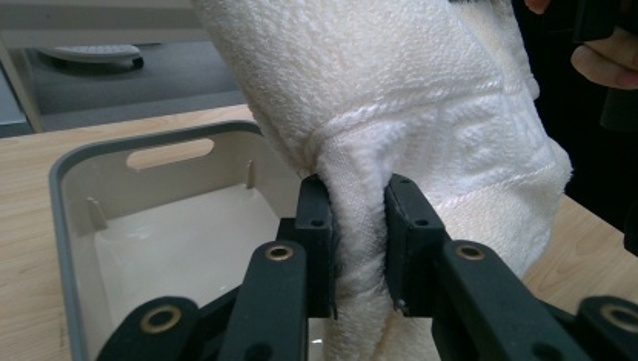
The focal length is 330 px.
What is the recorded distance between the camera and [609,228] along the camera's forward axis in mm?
478

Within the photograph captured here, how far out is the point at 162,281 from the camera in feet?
0.98

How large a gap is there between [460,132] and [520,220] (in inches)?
1.54

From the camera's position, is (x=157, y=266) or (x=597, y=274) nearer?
(x=157, y=266)

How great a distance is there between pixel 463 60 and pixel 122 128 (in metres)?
0.47

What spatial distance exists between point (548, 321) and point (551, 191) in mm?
98

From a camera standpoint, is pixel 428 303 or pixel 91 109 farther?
pixel 91 109

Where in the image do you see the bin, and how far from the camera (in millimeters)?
[68,226], 236 millimeters

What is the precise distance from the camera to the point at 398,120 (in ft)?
0.32

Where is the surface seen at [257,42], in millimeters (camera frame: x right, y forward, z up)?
(-16, 87, 36)

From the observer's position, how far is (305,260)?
6.8cm

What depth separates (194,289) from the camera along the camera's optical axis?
0.985 feet

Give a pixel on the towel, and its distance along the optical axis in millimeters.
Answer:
(402, 120), 99 millimeters

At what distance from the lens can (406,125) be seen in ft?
0.33

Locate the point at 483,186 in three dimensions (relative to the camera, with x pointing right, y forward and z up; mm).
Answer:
(59, 119, -2)

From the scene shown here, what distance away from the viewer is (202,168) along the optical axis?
1.198 feet

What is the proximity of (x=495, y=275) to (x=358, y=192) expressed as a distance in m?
0.04

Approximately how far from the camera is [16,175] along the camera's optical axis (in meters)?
0.36

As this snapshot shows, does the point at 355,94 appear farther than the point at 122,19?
No
